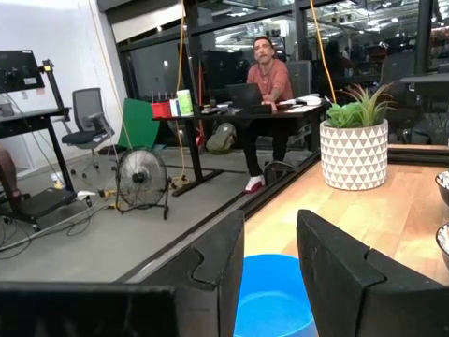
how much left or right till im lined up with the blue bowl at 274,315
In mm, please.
Right 22 mm
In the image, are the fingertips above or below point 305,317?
Above
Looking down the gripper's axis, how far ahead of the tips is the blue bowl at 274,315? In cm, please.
Around 15.9 cm
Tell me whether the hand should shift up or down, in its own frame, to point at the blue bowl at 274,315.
Down
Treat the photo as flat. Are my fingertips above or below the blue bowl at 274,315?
Above
